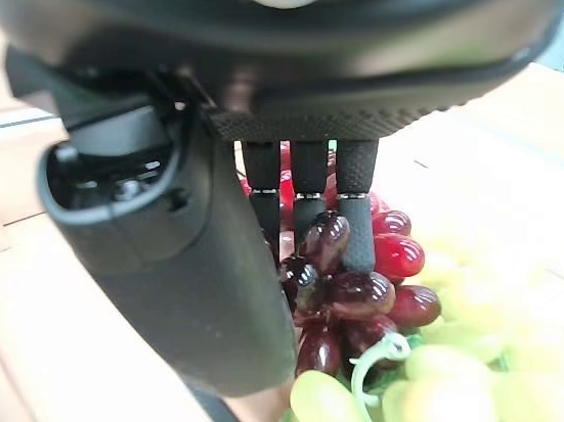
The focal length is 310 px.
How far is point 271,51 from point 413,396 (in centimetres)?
10.8

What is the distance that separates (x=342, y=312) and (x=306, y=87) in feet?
0.261

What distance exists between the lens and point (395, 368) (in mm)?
108

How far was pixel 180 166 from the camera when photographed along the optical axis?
0.052 meters

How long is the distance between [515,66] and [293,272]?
0.077 m

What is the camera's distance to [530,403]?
3.82 inches

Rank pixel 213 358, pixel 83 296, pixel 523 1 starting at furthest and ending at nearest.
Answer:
1. pixel 83 296
2. pixel 213 358
3. pixel 523 1

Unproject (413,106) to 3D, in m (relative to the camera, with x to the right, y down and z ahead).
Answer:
(0.025, -0.020, 0.060)

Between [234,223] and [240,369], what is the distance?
4.1 cm

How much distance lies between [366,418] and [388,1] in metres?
0.116

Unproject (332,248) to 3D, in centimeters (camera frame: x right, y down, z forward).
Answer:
(1.8, 1.3, 10.8)

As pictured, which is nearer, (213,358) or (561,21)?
(561,21)

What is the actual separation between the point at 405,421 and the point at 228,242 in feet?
0.285

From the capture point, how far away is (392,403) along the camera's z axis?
3.95 inches

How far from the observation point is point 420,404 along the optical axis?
95 millimetres

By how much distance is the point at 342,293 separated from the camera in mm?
106

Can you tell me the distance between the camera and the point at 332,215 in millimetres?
115

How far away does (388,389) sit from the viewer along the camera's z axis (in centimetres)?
10.5

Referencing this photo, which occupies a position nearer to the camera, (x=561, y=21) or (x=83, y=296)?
(x=561, y=21)

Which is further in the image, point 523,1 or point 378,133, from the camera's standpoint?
point 378,133

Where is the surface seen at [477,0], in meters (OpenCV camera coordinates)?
(0.026, -0.028, 0.043)

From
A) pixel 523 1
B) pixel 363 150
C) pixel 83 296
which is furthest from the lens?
pixel 83 296

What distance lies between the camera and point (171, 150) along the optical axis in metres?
0.054
